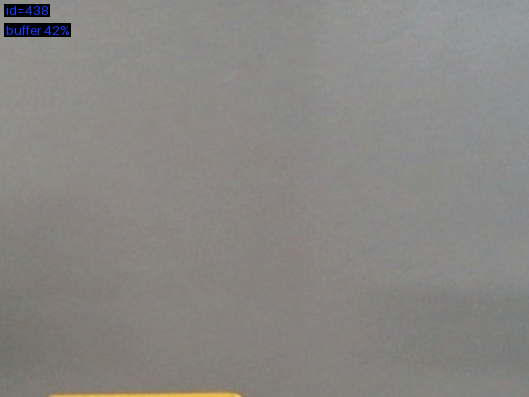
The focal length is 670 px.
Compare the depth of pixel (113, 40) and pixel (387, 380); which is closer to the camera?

Pixel (113, 40)

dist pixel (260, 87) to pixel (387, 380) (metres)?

About 0.236 meters

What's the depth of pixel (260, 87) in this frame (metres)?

About 0.443 meters

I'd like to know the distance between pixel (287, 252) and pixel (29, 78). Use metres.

About 0.206 meters

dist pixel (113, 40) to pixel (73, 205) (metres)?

About 0.110 meters

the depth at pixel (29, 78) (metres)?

About 0.421 meters

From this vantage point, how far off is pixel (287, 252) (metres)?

About 0.471 meters

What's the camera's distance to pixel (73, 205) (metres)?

About 0.443 meters

